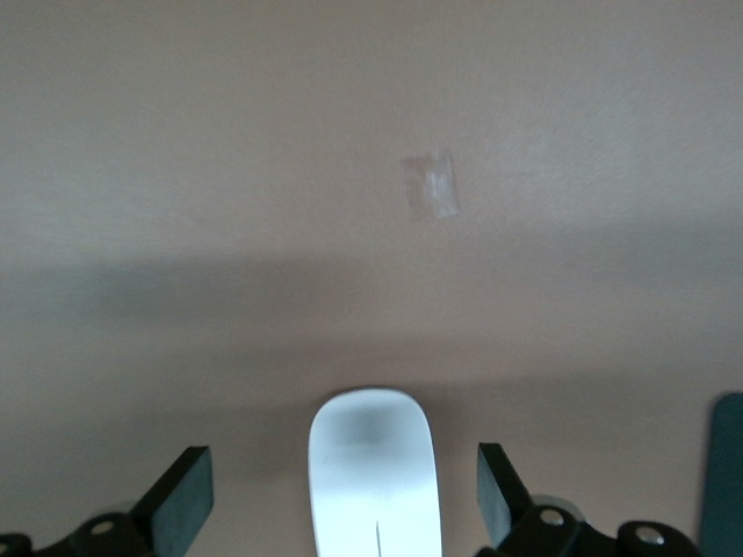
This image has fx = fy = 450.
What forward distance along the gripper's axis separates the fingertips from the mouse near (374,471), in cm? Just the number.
4.4
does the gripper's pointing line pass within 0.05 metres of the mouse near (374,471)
Yes.
